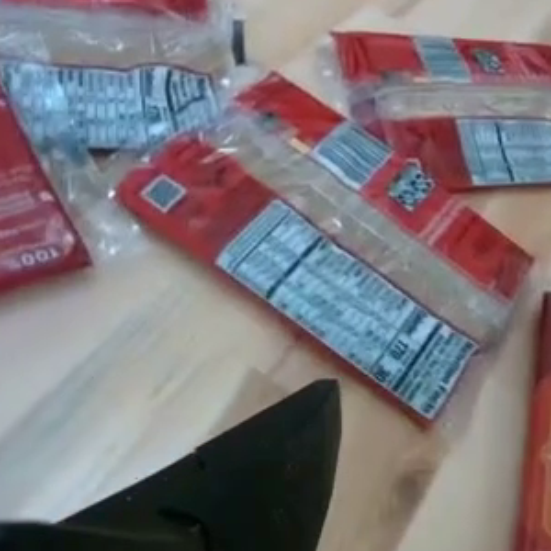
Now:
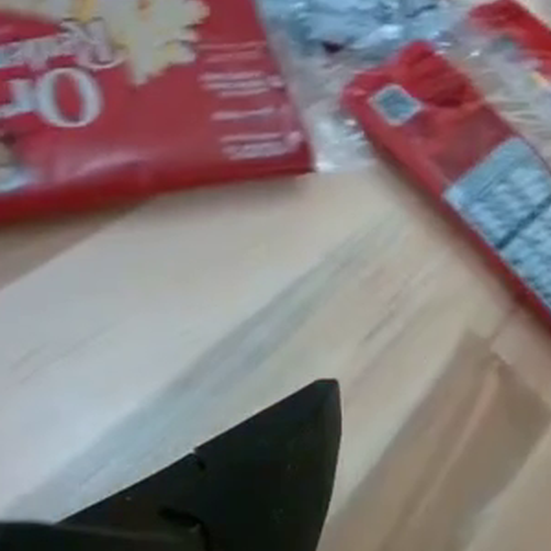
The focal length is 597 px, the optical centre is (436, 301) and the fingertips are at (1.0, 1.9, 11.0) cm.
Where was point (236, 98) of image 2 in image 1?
[9, 218]
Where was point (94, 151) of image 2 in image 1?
out of view
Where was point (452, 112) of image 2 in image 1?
[216, 190]
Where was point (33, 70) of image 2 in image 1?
out of view
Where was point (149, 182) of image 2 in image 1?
out of view
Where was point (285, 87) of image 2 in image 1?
[58, 198]
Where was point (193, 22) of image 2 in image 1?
out of view
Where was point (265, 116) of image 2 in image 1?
[39, 228]
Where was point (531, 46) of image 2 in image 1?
[292, 116]
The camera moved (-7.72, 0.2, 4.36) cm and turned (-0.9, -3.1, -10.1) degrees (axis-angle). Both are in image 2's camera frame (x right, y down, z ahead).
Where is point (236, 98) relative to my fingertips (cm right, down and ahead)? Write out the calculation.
Same point in image 1: (9, 218)
Lens distortion: small
Without the rotation = (9, 218) rotated by (0.9, 3.1, 10.1) degrees = (76, 143)
Parallax in x = 76 − 236 = -160 px
Pixels from centre = 76 − 436 = -360 px
Depth = (focal length × move right − pixels from centre × move ahead) / parallax = (597 × (-7.72) − (-360) × 4.36) / (-160) = (-4608.84 − (-1569.6)) / (-160) = -3039.24 / (-160) = 19.0 cm
Right of the camera = (x − centre x) × depth / focal length = (236 − 436) × 19.0 / 597 = -6.4 cm
Down from the camera = (y − centre y) × depth / focal length = (98 − 301) × 19.0 / 597 = -6.5 cm
From the fingertips = (right, down, depth) − fingertips = (-6.4, -6.5, 19.0) − (1.0, 1.9, 11.0) = (-7.4, -8.4, 8.0) cm
Is that point where the fingertips would close? no
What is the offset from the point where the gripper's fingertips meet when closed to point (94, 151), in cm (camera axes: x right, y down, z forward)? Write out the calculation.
Same point in image 1: out of view, so can't triangulate
Depth ≈ 15.9 cm
Right of the camera = (x − centre x) × depth / focal length = (94 − 436) × 15.9 / 597 = -9.1 cm
Down from the camera = (y − centre y) × depth / focal length = (151 − 301) × 15.9 / 597 = -4.0 cm
From the fingertips = (right, down, depth) − fingertips = (-9.1, -4.0, 15.9) − (1.0, 1.9, 11.0) = (-10.1, -5.9, 4.9) cm
Is that point where the fingertips would close? no
